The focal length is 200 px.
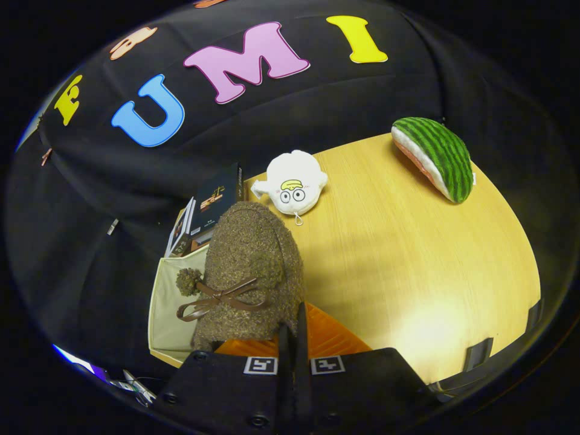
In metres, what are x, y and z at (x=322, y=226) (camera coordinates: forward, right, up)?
(0.482, 0.081, -0.024)

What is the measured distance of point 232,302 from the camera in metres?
0.108

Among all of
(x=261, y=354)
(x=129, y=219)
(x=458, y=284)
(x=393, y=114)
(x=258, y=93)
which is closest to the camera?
(x=261, y=354)

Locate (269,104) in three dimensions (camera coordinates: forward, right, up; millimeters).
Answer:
(617, -77, 481)

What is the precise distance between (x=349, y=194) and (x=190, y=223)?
18.47 inches

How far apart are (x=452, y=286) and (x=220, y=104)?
906mm

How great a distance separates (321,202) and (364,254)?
0.210 metres

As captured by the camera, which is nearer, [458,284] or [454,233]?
[458,284]

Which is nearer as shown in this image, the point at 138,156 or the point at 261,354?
the point at 261,354

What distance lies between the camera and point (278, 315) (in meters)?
0.108

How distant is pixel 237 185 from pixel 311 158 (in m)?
0.227

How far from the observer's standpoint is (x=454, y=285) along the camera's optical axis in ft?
0.838

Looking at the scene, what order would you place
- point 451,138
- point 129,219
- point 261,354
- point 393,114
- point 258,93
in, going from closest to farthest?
point 261,354 < point 451,138 < point 258,93 < point 393,114 < point 129,219

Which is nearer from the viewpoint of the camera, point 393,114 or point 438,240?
point 438,240

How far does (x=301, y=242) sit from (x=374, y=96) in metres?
0.714

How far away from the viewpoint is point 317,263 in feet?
1.395

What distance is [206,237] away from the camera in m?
0.501

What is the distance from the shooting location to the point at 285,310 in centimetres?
11.3

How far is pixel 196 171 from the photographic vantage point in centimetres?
81.2

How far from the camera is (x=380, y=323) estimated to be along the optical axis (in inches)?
11.19

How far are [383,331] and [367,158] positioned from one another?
0.535m

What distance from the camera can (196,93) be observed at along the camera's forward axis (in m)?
0.526

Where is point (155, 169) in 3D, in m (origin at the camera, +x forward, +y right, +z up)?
(0.751, -0.630, 0.265)
